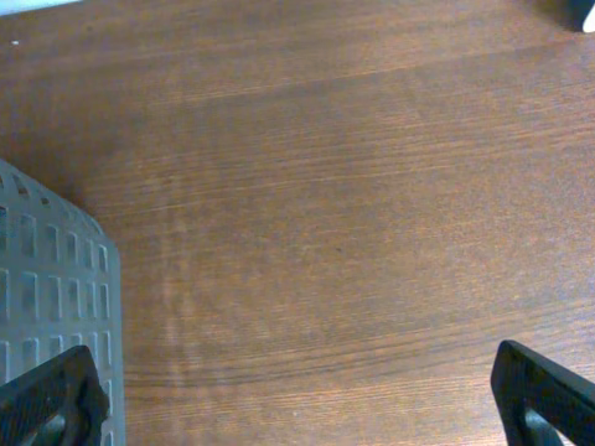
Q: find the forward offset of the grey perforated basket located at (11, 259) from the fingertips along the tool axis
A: 11.6 cm.
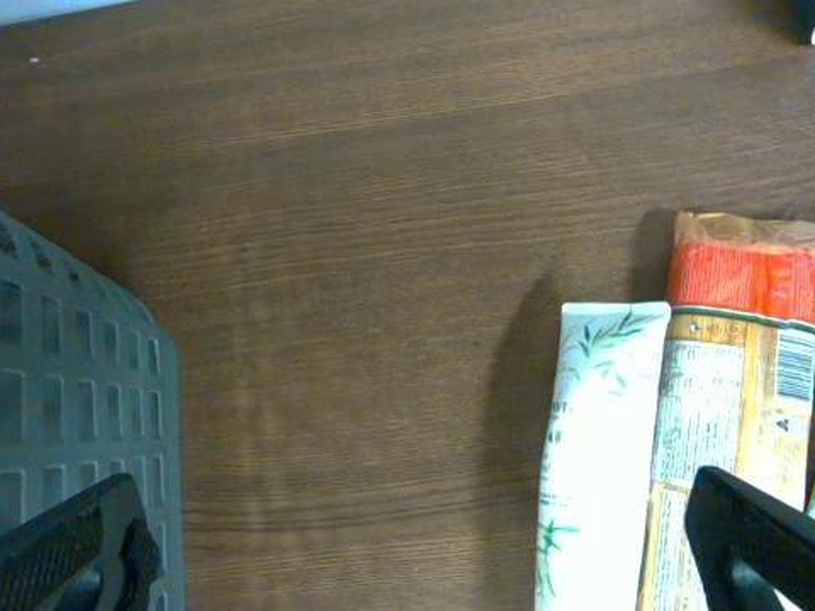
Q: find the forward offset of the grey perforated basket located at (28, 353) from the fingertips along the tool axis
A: 11.6 cm.
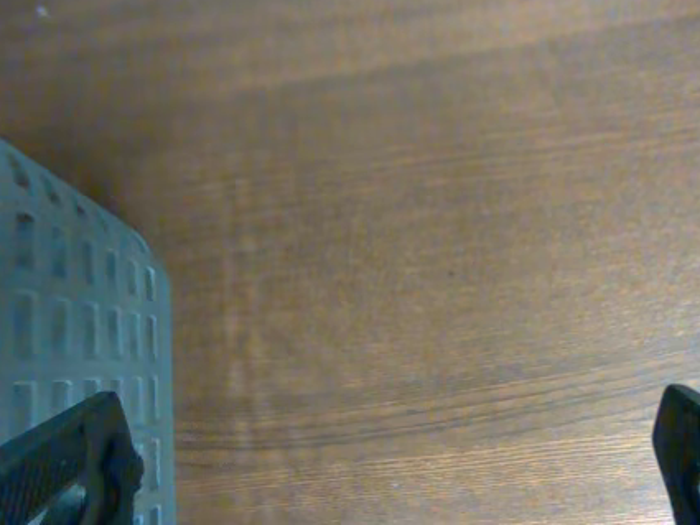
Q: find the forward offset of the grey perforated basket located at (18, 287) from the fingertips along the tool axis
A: 11.4 cm.
